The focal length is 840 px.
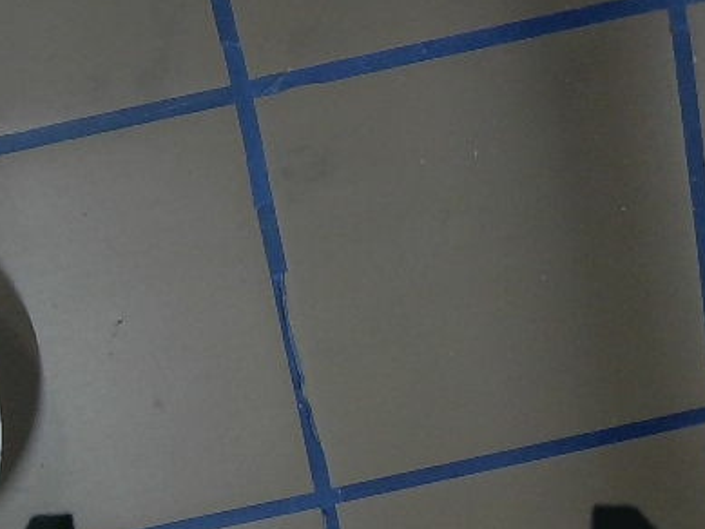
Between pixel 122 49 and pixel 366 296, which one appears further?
pixel 366 296

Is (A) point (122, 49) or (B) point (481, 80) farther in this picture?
(B) point (481, 80)

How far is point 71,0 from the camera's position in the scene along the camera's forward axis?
1.384 feet

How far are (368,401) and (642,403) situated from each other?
0.523 feet

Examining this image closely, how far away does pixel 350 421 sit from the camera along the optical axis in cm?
49.1

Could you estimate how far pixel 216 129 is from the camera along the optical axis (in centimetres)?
44.6

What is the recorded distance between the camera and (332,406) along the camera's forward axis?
0.488m

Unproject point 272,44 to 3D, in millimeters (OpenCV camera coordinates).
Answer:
(-42, -117, 441)

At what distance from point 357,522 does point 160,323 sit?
166 millimetres

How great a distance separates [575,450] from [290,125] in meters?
0.252

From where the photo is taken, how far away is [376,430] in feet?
1.623

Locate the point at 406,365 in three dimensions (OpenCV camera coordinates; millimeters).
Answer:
(30, 57, 489)

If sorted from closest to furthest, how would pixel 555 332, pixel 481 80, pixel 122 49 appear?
pixel 122 49 < pixel 481 80 < pixel 555 332

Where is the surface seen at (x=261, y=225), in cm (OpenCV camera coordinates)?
(-5.0, -2.1, 46.1)

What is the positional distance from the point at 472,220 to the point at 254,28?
159 mm

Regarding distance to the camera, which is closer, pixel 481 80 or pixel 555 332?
pixel 481 80

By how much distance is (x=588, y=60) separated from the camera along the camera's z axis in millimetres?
465

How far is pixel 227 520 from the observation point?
0.495 metres

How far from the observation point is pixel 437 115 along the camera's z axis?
0.461 meters

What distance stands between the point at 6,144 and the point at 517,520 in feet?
1.194

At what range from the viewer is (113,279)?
0.456 meters

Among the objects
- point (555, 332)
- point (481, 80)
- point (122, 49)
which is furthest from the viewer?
point (555, 332)

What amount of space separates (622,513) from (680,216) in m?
0.376
